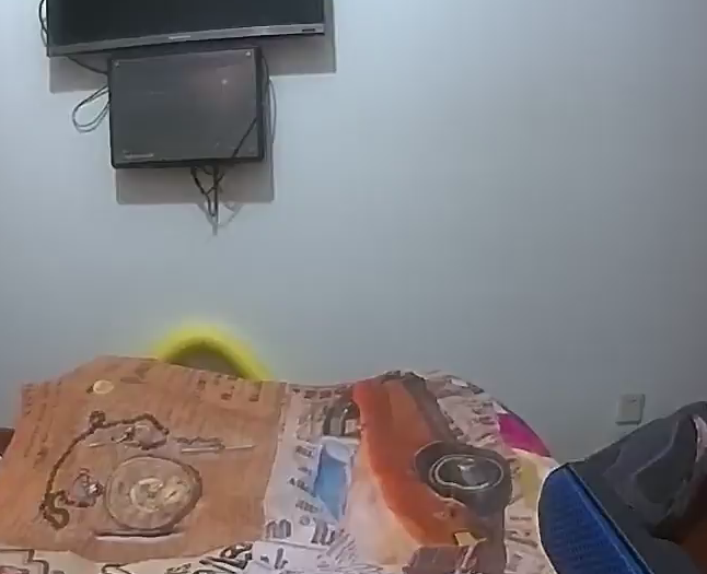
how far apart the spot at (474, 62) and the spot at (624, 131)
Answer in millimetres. 453 millimetres
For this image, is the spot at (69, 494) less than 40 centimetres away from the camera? no
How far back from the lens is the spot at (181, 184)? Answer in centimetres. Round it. 169 centimetres
